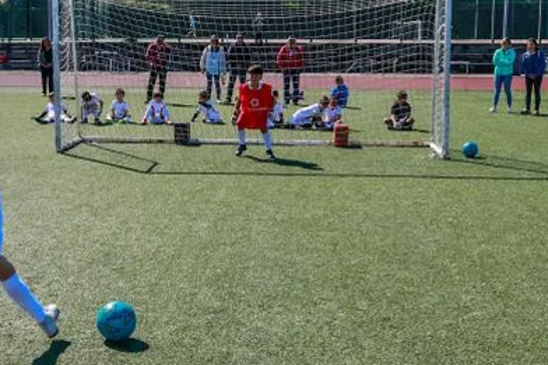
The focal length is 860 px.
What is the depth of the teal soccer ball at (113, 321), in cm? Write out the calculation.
Edges: (115, 300), (115, 342)
Actual size ≈ 26.6 cm
Size in pixels = 342 - 300 = 42 px
Distance = focal length · actual size / size in pixels = 860 · 26.6 / 42 = 544.7 cm
